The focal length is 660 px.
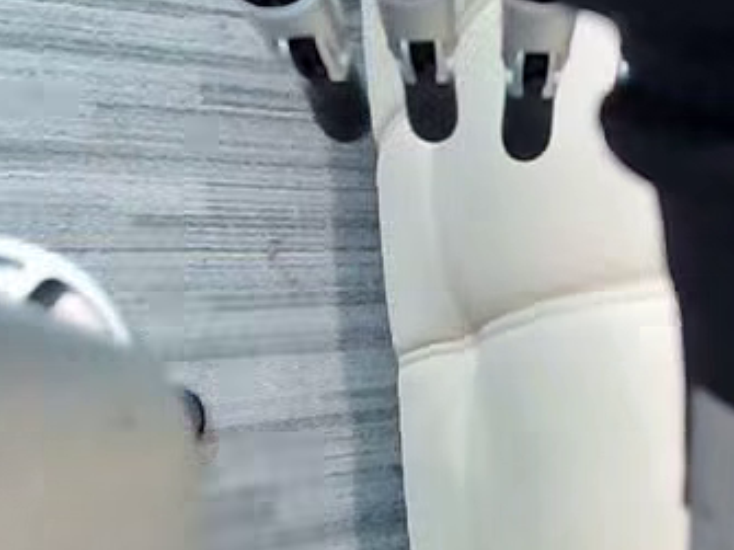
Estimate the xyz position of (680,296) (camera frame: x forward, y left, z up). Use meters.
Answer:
(0.055, -0.028, -0.002)

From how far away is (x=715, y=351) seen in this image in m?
0.051

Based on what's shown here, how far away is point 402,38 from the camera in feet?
0.469

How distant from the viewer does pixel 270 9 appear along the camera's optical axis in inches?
4.50

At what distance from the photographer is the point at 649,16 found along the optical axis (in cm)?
4.7

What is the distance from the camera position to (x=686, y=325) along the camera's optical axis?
2.09 inches

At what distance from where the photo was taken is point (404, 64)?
0.500 feet

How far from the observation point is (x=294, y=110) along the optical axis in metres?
0.640

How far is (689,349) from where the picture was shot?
54 mm

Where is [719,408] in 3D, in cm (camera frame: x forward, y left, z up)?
(5.3, -3.0, -1.2)

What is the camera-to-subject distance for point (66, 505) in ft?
0.559
